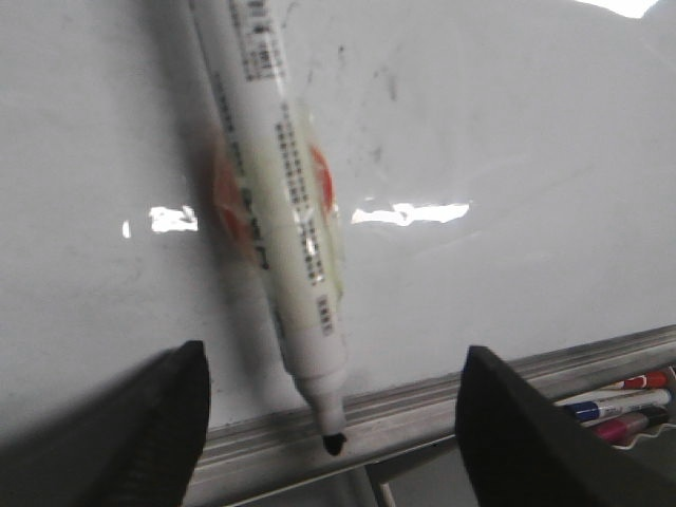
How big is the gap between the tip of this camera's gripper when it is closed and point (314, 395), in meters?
0.009

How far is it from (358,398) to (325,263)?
0.208 feet

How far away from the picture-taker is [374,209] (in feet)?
0.50

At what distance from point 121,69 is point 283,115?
3.7 cm

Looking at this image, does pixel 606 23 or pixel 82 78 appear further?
pixel 606 23

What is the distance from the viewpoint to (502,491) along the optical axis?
3.56 inches

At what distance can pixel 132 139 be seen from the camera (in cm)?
11.4

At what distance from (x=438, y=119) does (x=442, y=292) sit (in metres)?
0.06

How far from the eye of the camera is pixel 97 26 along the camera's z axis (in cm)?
10.8

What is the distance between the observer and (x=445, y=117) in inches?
6.33

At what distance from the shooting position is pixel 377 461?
6.42 inches

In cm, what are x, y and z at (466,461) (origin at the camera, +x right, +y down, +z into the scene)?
(2.6, 4.7, 10.8)

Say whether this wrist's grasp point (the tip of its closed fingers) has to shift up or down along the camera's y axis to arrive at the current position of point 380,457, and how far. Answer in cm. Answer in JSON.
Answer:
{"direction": "down", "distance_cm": 3.7}

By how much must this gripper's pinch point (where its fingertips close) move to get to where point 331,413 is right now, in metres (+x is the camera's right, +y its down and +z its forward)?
(-0.001, 0.010, 0.008)

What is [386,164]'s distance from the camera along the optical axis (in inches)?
5.97

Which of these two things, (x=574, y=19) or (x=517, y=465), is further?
(x=574, y=19)

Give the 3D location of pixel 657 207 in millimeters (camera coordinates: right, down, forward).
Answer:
(143, -11, 236)

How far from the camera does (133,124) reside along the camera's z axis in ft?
0.37

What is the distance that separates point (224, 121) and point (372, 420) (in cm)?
10.4

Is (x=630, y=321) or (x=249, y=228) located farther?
(x=630, y=321)

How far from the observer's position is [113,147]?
11.3 centimetres

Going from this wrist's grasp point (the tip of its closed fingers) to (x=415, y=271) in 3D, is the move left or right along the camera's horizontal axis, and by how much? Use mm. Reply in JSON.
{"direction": "right", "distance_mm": 25}

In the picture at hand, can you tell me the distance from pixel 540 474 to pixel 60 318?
9.8cm

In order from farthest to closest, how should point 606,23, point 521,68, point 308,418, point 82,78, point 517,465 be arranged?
point 606,23 > point 521,68 > point 308,418 > point 82,78 > point 517,465

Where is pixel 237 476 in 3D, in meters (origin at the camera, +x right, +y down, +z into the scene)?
(-0.027, 0.064, 0.138)

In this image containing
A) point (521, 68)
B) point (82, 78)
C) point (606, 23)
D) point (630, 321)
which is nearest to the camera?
point (82, 78)
